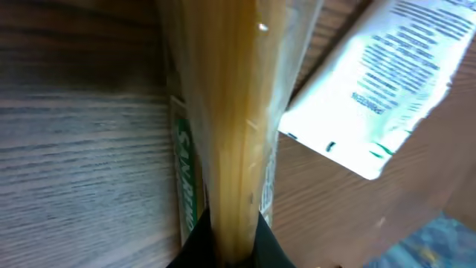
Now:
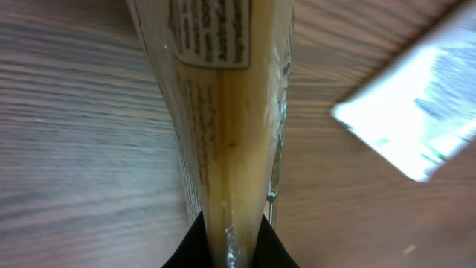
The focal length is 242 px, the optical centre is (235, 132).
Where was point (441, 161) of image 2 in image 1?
[391, 157]
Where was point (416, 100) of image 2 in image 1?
[353, 96]
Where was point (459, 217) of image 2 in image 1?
[420, 182]
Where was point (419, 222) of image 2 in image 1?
[386, 198]
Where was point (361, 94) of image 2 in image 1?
[298, 98]
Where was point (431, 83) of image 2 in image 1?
[366, 75]
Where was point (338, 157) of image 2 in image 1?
[290, 165]
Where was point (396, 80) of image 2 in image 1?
[331, 78]
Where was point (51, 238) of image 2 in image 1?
out of view
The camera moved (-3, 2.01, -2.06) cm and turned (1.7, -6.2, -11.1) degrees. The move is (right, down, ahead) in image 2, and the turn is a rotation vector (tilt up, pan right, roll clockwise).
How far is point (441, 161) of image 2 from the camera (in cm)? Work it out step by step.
Match in image 1: (391, 157)
Lens distortion: small
Corrected for the turn = (391, 157) rotated by (-1.7, 6.2, 11.1) degrees = (422, 201)
Shift in y = 201 - 161 = 40 px
Pixels from centre = 201 - 132 = 69 px
Depth = (focal length * move down - pixels from centre * move ahead) / shift = (242 * 2.01 - 69 * (-2.06)) / 40 = (486.42 - (-142.14)) / 40 = 628.56 / 40 = 15.7 cm
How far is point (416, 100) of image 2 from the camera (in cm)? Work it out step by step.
Match in image 1: (353, 96)
Lens distortion: small
Corrected for the turn = (353, 96) rotated by (-1.7, 6.2, 11.1) degrees = (391, 129)
Shift in y = 129 - 100 = 29 px
Pixels from centre = 129 - 132 = -3 px
Depth = (focal length * move down - pixels from centre * move ahead) / shift = (242 * 2.01 - (-3) * (-2.06)) / 29 = (486.42 - 6.18) / 29 = 480.24 / 29 = 16.6 cm
